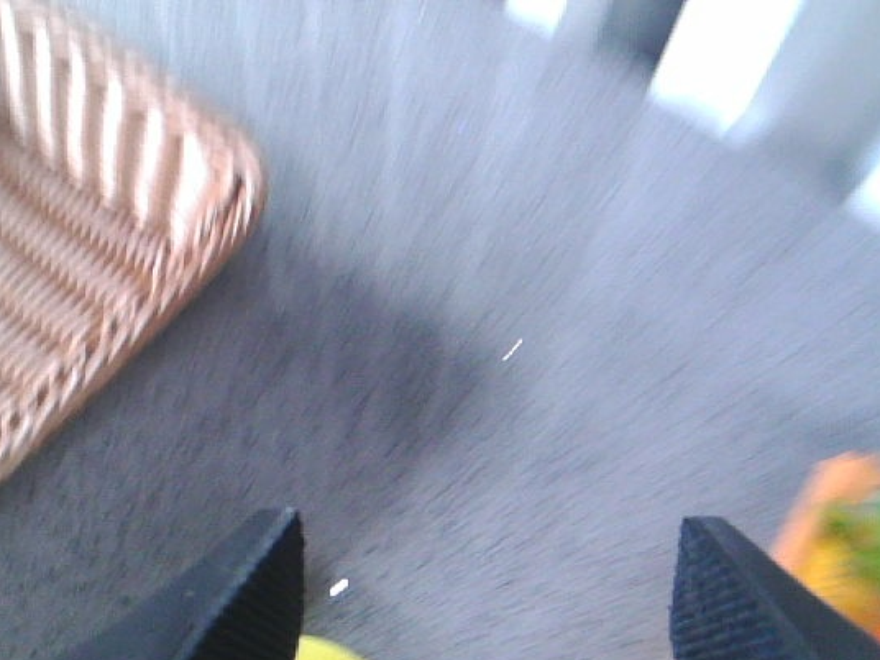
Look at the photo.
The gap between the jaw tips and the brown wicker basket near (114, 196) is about 13.2 inches.
